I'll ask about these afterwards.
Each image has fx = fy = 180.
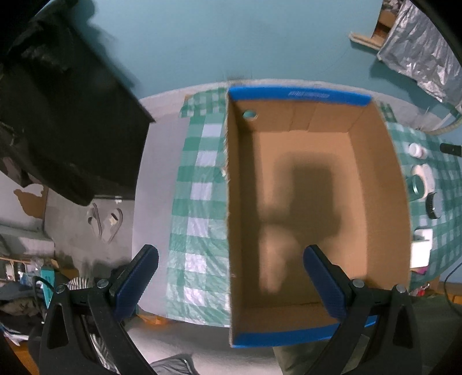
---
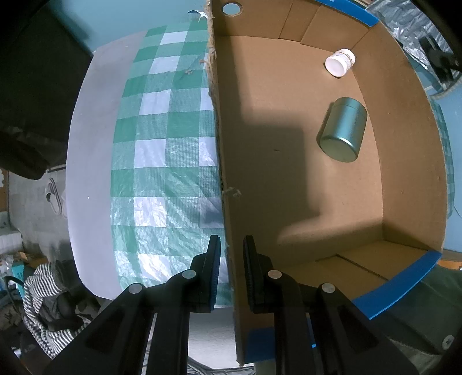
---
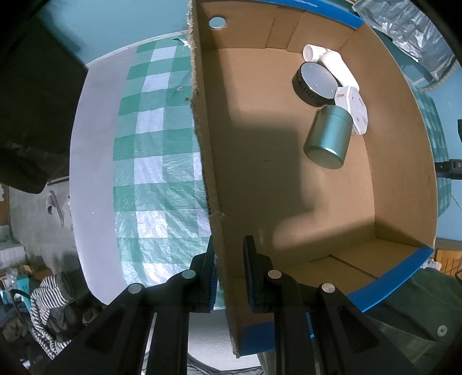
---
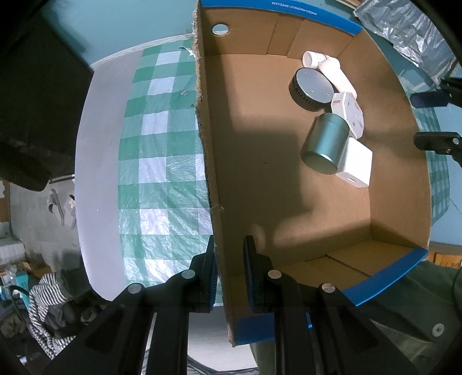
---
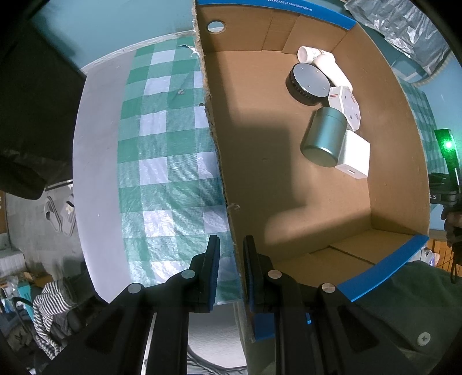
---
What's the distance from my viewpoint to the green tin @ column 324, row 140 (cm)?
Approx. 16.2cm
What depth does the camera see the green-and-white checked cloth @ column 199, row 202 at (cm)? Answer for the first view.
Approx. 28.8cm
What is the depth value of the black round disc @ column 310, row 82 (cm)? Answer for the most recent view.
Approx. 17.4cm
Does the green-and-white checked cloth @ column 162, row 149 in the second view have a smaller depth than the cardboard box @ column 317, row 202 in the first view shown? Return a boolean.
True
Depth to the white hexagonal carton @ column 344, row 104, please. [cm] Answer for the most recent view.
Approx. 16.4cm
